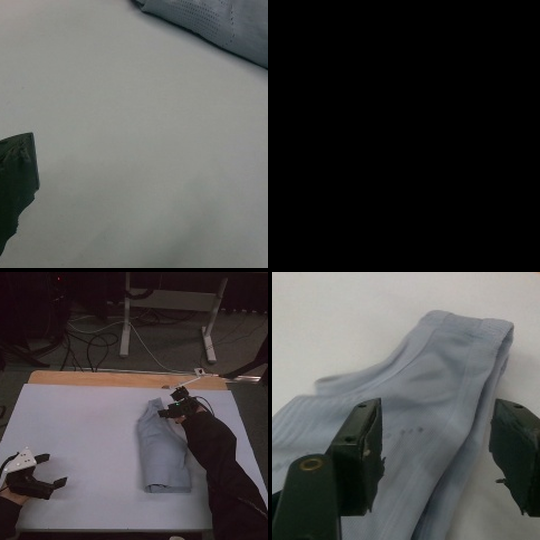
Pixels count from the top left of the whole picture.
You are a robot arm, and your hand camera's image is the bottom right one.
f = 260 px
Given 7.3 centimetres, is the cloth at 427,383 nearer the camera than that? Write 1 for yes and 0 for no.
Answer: 0
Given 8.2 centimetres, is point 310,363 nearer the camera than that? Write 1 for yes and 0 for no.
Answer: 0
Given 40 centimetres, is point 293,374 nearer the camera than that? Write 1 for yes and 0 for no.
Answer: 1
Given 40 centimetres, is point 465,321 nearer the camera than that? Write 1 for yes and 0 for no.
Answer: 1
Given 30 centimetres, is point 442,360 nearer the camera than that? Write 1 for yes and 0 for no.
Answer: 1
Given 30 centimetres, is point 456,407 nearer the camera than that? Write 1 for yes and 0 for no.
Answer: 1
